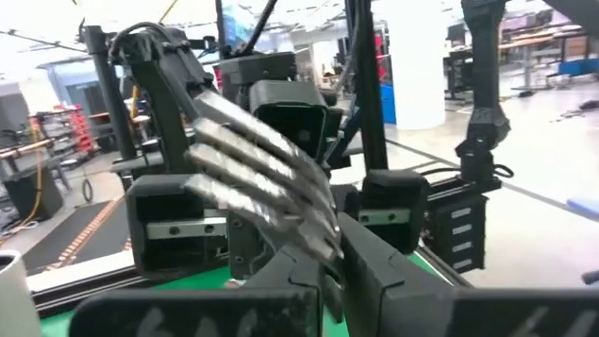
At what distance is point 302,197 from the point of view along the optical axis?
0.271ft

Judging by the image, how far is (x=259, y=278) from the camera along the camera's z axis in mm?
62

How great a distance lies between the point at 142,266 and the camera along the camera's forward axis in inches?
7.29

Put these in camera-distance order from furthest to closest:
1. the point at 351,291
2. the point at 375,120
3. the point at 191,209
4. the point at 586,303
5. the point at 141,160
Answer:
the point at 141,160, the point at 375,120, the point at 191,209, the point at 351,291, the point at 586,303

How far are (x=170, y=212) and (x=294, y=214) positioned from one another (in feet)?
0.445

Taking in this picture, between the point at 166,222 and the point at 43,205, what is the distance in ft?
12.722

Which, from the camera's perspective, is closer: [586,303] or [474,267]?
[586,303]

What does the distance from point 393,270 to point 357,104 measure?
52.5 cm

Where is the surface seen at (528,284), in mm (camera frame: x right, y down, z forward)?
(1036, 524, 1352)

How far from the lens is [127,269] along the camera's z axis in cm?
63.1

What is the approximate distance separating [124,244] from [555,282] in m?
2.654

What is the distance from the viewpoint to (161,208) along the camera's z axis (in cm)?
18.7

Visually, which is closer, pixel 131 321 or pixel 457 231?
pixel 131 321

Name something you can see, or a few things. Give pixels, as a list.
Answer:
- silver tines (262,178)

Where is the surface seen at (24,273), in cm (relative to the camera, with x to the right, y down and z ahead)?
(-42.5, 16.2, 46.9)

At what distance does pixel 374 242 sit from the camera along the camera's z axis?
0.079 metres

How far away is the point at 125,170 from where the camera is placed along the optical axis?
916 mm

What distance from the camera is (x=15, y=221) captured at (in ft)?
10.014
